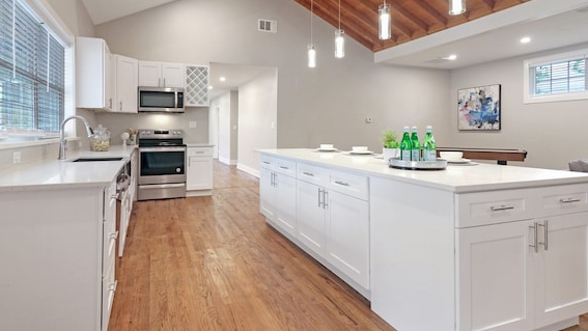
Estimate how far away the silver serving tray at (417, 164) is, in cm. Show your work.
Edges: (388, 164), (447, 164)
Physical span ≈ 35.3 cm
Span in pixels = 447 − 388 = 59 px
Focal length ≈ 330 px
Distance from the camera = focal length × physical span / span in pixels = 330 × 35.3 / 59 = 197.4 cm
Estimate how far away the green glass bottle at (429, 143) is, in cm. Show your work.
Edges: (429, 125), (429, 160)
Physical span ≈ 21.7 cm
Span in pixels = 160 − 125 = 35 px
Distance from the camera = focal length × physical span / span in pixels = 330 × 21.7 / 35 = 204.6 cm
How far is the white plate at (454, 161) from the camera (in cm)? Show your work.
Edges: (441, 158), (471, 162)
Physical span ≈ 20.2 cm
Span in pixels = √((471 − 441)² + (162 − 158)²) = 30 px
Distance from the camera = focal length × physical span / span in pixels = 330 × 20.2 / 30 = 222.2 cm
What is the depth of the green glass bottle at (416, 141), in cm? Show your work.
Edges: (414, 126), (416, 161)
Physical span ≈ 21.7 cm
Span in pixels = √((416 − 414)² + (161 − 126)²) = 35 px
Distance from the camera = focal length × physical span / span in pixels = 330 × 21.7 / 35 = 204.6 cm
